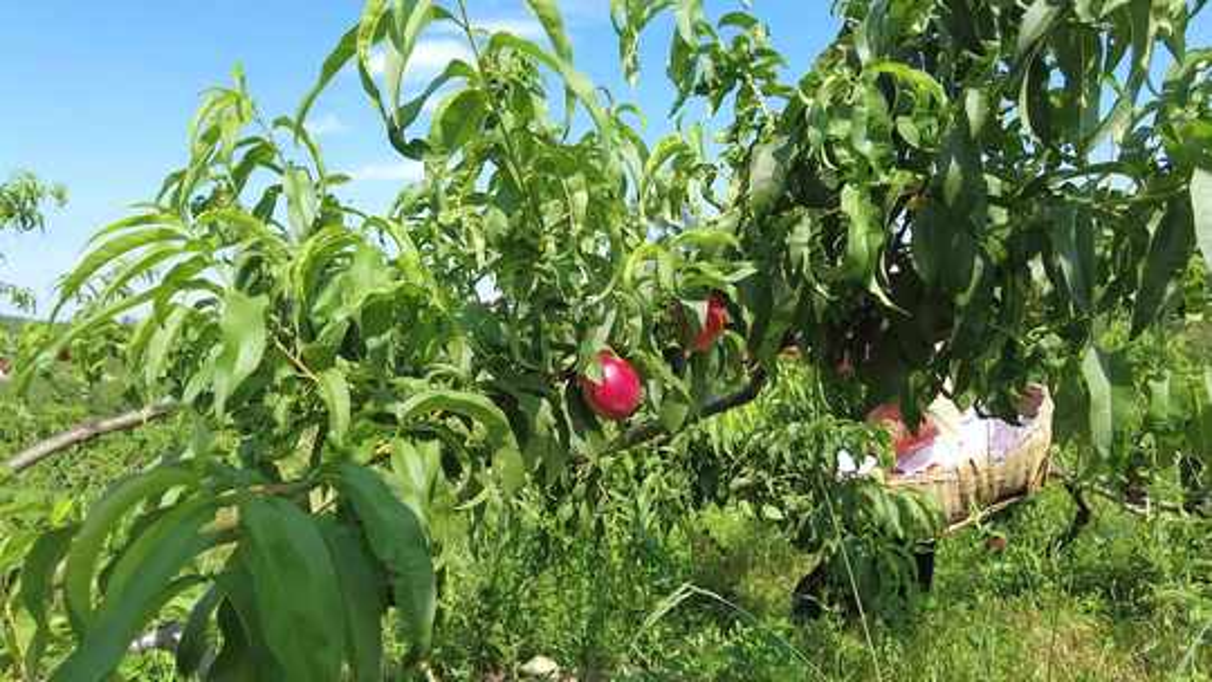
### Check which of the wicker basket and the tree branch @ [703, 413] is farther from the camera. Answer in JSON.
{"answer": "wicker basket"}

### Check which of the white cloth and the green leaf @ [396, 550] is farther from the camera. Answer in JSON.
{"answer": "white cloth"}

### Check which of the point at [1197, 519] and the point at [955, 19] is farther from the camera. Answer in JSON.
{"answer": "point at [1197, 519]"}

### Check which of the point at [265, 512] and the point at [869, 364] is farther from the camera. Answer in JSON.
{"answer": "point at [869, 364]"}

